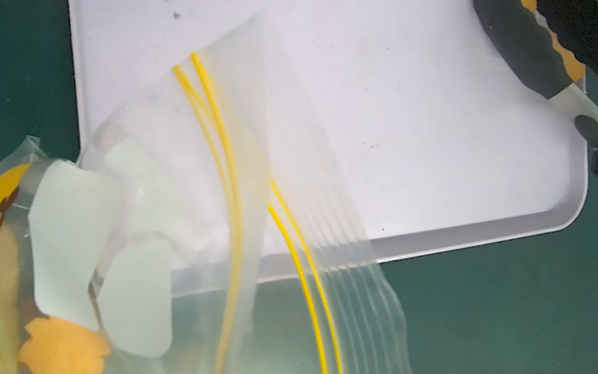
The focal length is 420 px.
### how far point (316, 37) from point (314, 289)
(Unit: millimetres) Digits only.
152

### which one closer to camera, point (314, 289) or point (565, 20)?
point (314, 289)

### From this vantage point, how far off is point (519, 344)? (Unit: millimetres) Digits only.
377

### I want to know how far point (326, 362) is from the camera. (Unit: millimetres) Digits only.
295

